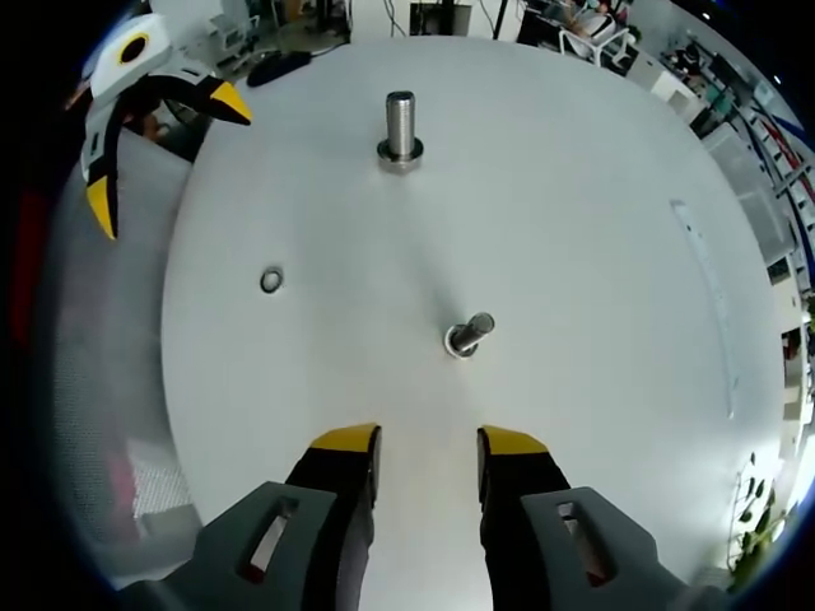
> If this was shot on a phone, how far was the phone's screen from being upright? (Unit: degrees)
74°.
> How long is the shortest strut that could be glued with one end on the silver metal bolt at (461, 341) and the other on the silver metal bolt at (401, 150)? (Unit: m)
0.117 m.
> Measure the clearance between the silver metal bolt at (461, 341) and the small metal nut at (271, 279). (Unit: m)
0.112 m.
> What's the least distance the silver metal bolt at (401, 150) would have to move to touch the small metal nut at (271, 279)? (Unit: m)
0.105 m.
